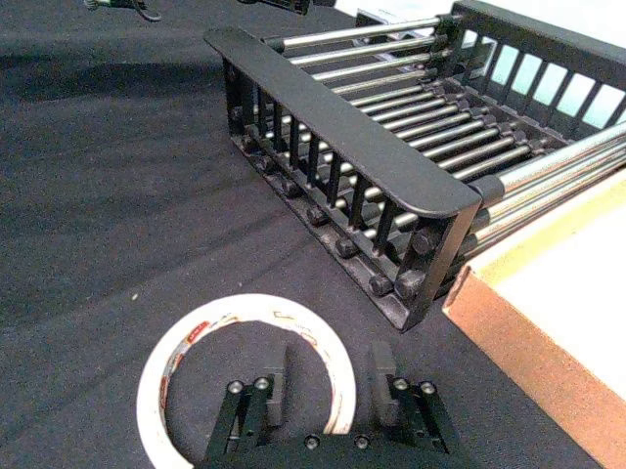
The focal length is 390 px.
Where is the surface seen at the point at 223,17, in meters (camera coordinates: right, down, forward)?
(-0.136, -0.331, 0.567)

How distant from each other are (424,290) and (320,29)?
506 mm

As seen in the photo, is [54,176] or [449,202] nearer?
[449,202]

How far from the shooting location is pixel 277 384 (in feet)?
0.52

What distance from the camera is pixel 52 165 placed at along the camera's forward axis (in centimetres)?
28.3

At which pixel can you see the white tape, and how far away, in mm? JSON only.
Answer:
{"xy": [244, 305], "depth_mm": 197}

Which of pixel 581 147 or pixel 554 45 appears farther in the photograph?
pixel 554 45

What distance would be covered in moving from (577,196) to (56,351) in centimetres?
29.4

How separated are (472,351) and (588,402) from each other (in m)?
0.05

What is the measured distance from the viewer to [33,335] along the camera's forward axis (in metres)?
0.19

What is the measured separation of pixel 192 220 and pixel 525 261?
8.28 inches

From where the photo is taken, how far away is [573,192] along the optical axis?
0.23 m

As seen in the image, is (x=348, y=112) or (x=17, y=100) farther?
(x=17, y=100)

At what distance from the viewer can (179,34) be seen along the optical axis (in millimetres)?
502

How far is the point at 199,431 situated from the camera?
161 mm

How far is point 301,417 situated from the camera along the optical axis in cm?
16.8

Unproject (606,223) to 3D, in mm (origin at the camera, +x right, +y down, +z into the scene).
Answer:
(210, -12, 275)

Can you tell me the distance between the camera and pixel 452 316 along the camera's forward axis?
20.5 centimetres
